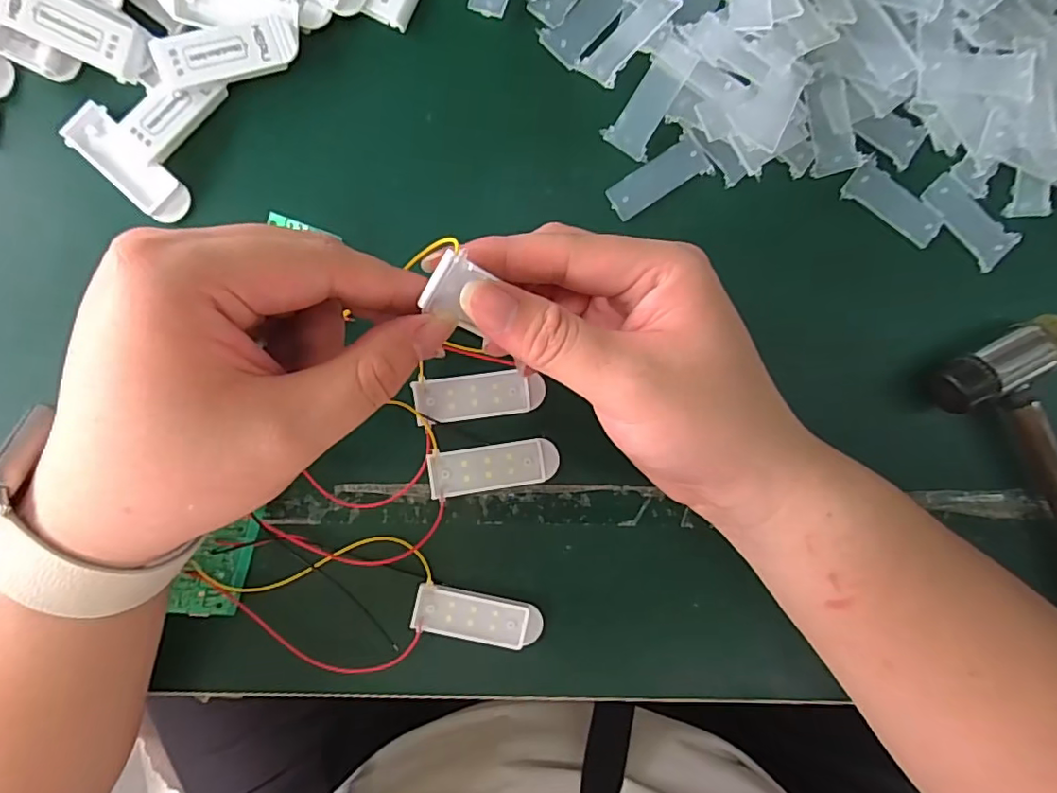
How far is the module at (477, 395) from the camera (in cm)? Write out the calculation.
Endpoints: (414, 405), (545, 388)
Actual size: about 5.9 cm
Size in the image = sqrt((545 - 414)^2 + (405 - 388)^2) = 132 px
Focal length: about 570 px
Distance = focal length * actual size / size in the image = 570 * 5.9 / 132 = 25.5 cm
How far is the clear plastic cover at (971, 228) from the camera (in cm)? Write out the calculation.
Endpoints: (931, 183), (1004, 256)
Actual size: about 4.8 cm
Size in the image = sqrt((1004 - 931)^2 + (256 - 183)^2) = 103 px
Distance = focal length * actual size / size in the image = 570 * 4.8 / 103 = 26.6 cm
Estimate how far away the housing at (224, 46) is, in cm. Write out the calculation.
Endpoints: (155, 67), (298, 36)
Actual size: about 6.2 cm
Size in the image = sqrt((298 - 155)^2 + (67 - 36)^2) = 146 px
Distance = focal length * actual size / size in the image = 570 * 6.2 / 146 = 24.2 cm
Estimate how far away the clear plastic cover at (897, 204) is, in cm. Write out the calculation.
Endpoints: (851, 173), (931, 241)
Actual size: about 4.8 cm
Size in the image = sqrt((931 - 851)^2 + (241 - 173)^2) = 105 px
Distance = focal length * actual size / size in the image = 570 * 4.8 / 105 = 26.1 cm
